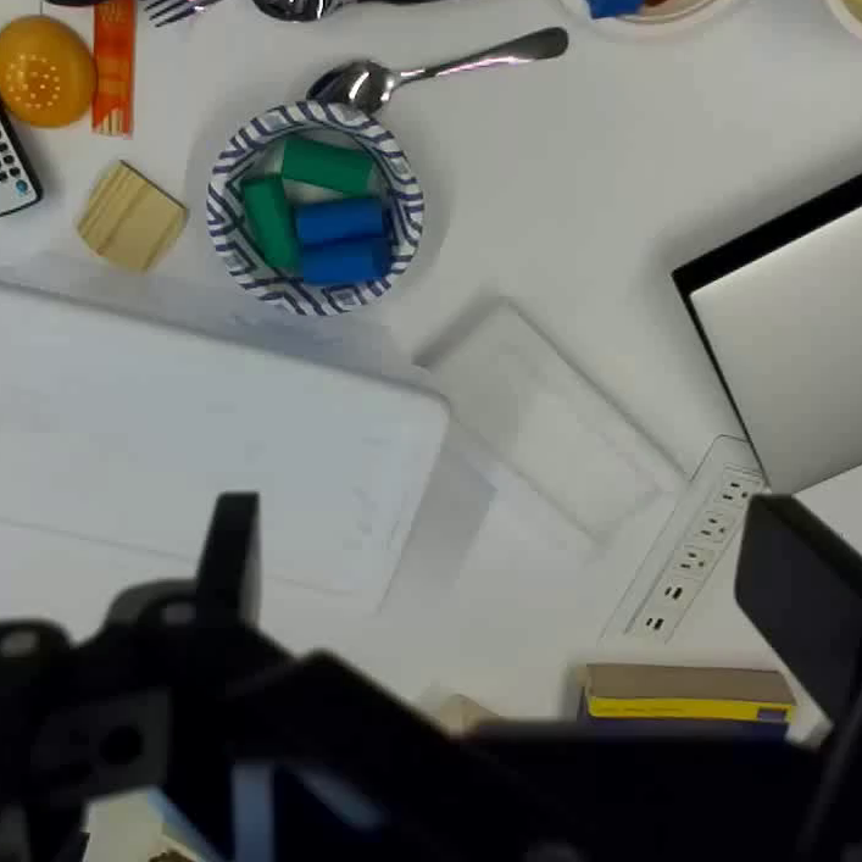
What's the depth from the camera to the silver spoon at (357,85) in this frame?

Looks like 0.602 m.

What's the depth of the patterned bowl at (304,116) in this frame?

Looks like 0.593 m.

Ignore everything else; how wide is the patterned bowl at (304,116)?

Probably around 0.147 m.

